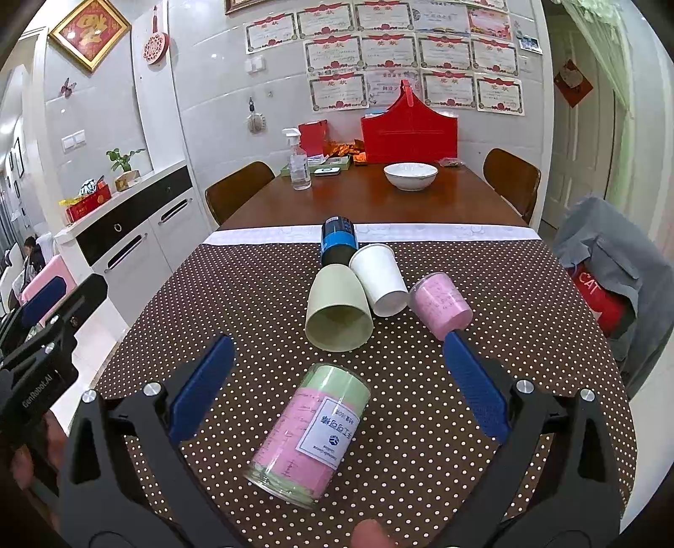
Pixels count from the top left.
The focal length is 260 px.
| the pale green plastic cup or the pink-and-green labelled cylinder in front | The pink-and-green labelled cylinder |
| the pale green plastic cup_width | 7.0 cm |
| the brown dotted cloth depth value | 42.1 cm |
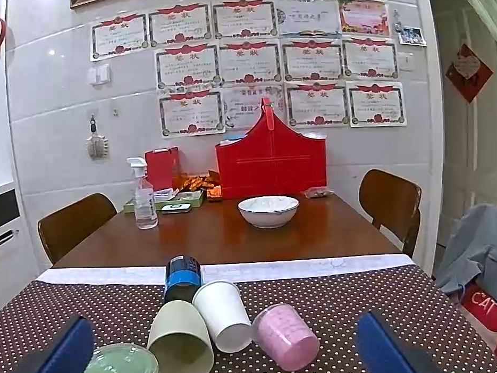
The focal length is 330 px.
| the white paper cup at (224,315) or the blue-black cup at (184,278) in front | The white paper cup |
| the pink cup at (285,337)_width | 6.1 cm |
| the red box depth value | 117.5 cm |
